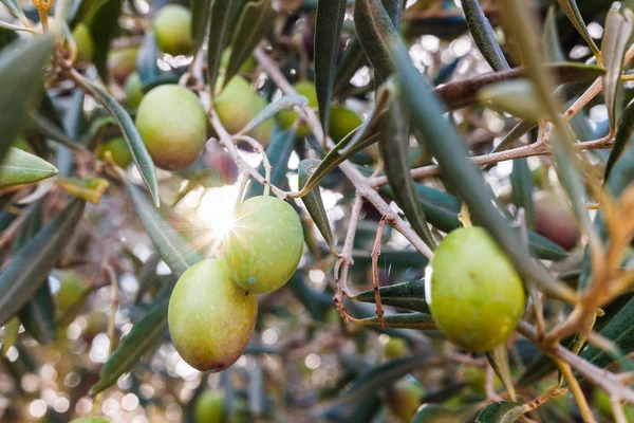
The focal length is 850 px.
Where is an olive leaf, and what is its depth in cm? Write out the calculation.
Location: (467, 175)
Opposite edges: (395, 43), (558, 297)
Size in the image = √((558 − 395)² + (297 − 43)²) = 302 px
True size ≈ 4.6 cm
Distance = focal length × true size / size in the image = 850 × 4.6 / 302 = 12.9 cm
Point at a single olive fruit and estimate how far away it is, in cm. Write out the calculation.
Location: (474, 290)
Opposite edges: (460, 228), (487, 350)
Size in the image = √((487 − 460)² + (350 − 228)²) = 125 px
True size ≈ 2.1 cm
Distance = focal length × true size / size in the image = 850 × 2.1 / 125 = 14.3 cm
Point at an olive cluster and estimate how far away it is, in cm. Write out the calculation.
Location: (234, 284)
Opposite edges: (185, 359), (286, 204)
Size in the image = √((286 − 185)² + (359 − 204)²) = 185 px
True size ≈ 3.7 cm
Distance = focal length × true size / size in the image = 850 × 3.7 / 185 = 17.0 cm
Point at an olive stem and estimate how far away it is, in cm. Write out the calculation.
Location: (345, 165)
Opposite edges: (254, 51), (429, 258)
Size in the image = √((429 − 254)² + (258 − 51)²) = 271 px
True size ≈ 6.2 cm
Distance = focal length × true size / size in the image = 850 × 6.2 / 271 = 19.4 cm
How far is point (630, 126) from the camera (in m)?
0.170
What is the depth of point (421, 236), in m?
0.167
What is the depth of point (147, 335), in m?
0.226
